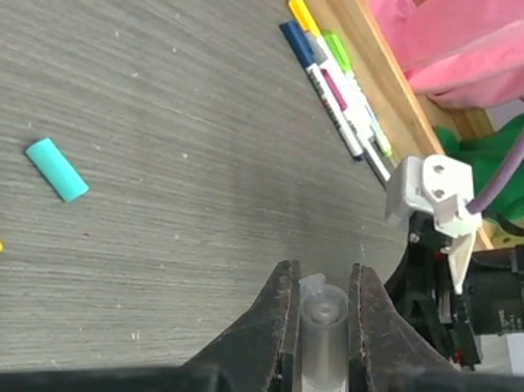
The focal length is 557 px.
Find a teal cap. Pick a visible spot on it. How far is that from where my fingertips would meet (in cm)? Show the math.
Where the fingertips would meet: at (320, 277), depth ≈ 14.9 cm
Teal cap: at (57, 170), depth ≈ 25.4 cm
Ahead = object depth - fingertip depth = 25.4 - 14.9 = 10.5 cm
Right of the fingertips ≈ -12.3 cm
Down from the fingertips ≈ -3.7 cm
Total distance = √(ahead² + right² + down²) = √(10.5² + (-12.3)² + (-3.7)²) = 16.6 cm
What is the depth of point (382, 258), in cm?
52.0
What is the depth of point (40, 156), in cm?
25.1
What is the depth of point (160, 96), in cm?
33.2
